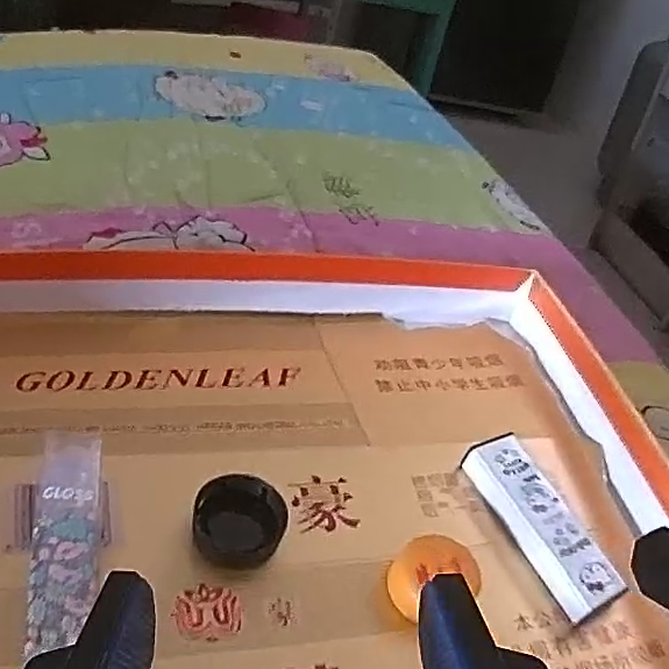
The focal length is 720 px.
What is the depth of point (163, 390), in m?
0.28
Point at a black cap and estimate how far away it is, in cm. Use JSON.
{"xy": [243, 518], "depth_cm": 23.4}
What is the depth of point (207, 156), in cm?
44.1
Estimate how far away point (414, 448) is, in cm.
27.7
